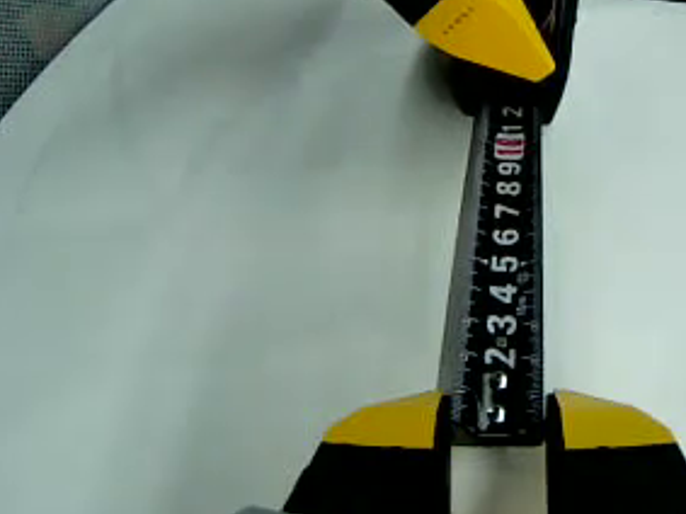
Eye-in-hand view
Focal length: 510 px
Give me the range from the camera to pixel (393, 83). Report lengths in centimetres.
Depth: 21 cm.
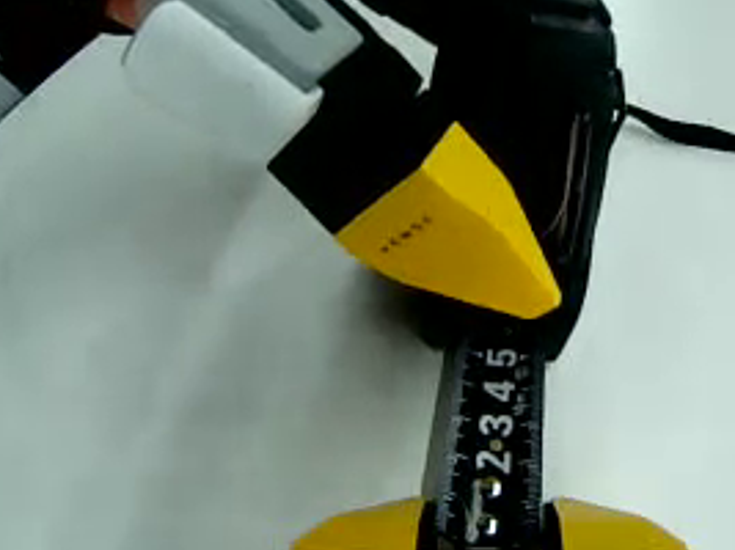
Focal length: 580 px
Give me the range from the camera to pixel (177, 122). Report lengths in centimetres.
Depth: 25 cm.
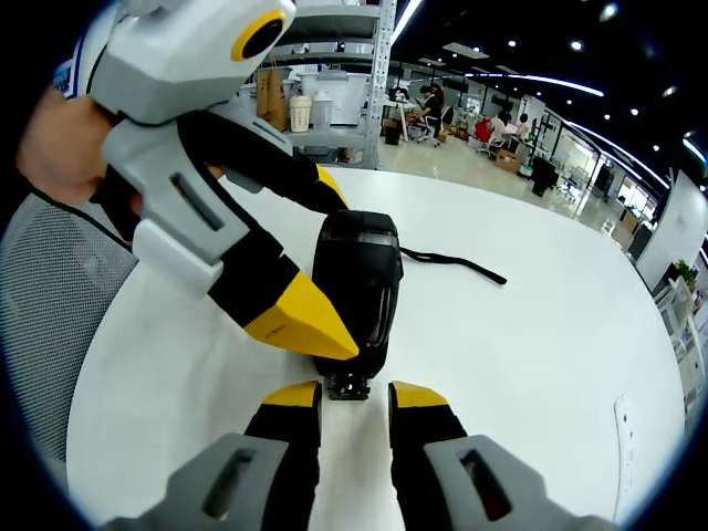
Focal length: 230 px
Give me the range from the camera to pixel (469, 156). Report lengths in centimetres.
Depth: 360 cm.
